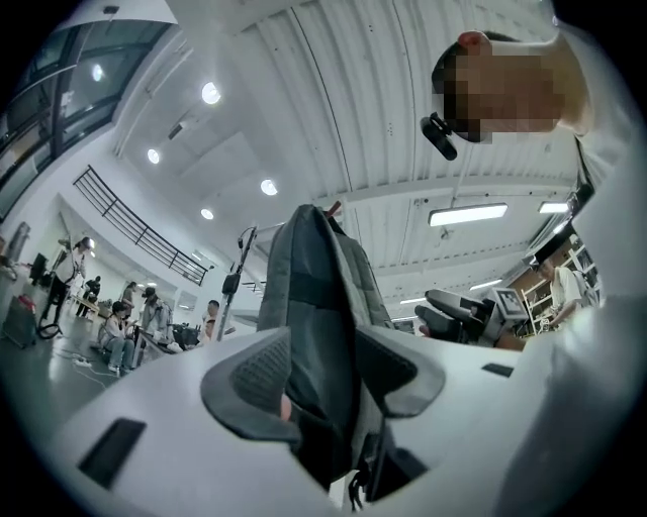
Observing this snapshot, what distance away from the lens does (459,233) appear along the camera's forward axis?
78.52 inches

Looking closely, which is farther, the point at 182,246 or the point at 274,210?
the point at 182,246

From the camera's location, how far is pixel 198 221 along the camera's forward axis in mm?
2690

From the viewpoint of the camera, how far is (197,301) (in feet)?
12.46

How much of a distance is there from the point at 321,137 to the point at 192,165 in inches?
81.24

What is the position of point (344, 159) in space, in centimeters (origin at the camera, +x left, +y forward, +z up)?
(-20.1, 132.1, 96.2)

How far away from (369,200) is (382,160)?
16.94 inches

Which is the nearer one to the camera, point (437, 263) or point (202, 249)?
point (437, 263)

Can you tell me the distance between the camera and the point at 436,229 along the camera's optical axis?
6.508 feet

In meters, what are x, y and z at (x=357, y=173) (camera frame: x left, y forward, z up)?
(-0.350, 1.440, 0.879)

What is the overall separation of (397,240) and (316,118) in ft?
6.43

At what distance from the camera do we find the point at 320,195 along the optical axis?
1682 mm

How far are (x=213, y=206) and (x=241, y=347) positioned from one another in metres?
3.17

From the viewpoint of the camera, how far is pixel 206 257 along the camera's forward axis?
154.68 inches

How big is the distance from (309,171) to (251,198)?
4.215 feet

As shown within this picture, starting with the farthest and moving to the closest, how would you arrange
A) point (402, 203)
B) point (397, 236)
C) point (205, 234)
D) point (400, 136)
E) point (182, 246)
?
point (182, 246)
point (205, 234)
point (397, 236)
point (402, 203)
point (400, 136)

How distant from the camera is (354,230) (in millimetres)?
2139

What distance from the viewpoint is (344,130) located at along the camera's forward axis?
1.10m

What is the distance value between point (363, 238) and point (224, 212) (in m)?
2.50

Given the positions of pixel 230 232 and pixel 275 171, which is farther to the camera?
pixel 230 232

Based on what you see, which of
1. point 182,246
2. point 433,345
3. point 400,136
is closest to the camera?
point 433,345

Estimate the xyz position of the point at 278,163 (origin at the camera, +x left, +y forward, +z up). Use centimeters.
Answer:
(38.9, 116.8, 82.3)

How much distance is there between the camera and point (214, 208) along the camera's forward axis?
2.40 meters
